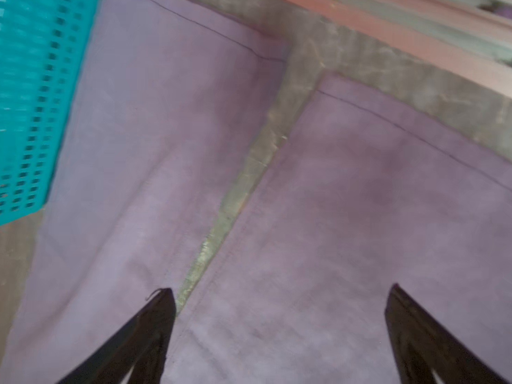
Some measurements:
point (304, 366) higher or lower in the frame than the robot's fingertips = Lower
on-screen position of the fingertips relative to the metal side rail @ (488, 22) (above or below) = Below
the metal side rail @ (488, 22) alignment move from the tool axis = Right by 12.7 cm and up by 10.1 cm
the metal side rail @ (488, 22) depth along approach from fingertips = 10.3 cm
